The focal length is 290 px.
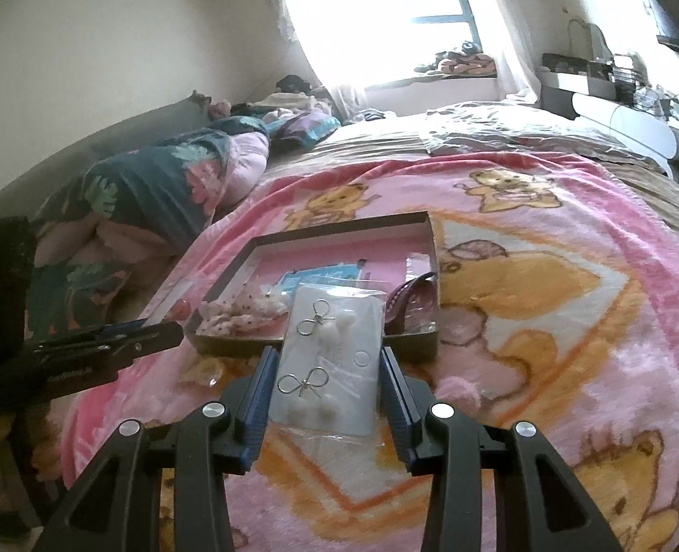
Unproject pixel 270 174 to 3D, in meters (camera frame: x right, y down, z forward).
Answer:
(-0.266, -0.399, 1.060)

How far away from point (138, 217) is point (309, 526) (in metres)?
0.600

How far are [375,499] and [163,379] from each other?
11.68 inches

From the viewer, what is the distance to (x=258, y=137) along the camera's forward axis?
3.482ft

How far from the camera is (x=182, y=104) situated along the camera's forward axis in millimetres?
1599

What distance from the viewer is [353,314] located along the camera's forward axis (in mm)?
120

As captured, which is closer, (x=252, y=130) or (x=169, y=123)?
(x=252, y=130)

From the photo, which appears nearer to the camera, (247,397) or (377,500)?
(247,397)

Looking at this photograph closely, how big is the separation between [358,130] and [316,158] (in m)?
0.458

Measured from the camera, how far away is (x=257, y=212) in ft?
2.184

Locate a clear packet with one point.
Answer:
(202, 369)

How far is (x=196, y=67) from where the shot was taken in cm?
178.7

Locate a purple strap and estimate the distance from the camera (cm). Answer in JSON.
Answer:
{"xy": [397, 308], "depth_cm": 27.2}

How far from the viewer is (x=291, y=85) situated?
2.241m

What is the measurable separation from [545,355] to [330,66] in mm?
2797

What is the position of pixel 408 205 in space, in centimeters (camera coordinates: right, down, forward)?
(12.5, -12.8, 50.7)

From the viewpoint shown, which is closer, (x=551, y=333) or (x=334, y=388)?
(x=334, y=388)

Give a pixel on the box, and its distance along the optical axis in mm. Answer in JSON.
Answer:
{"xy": [423, 218], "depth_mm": 397}

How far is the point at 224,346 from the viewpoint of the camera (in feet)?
0.992

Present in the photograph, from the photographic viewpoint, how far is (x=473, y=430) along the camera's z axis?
6.3 cm
